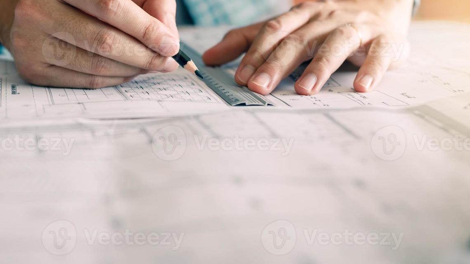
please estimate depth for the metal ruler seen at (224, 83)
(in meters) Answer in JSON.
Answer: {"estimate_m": 0.41}
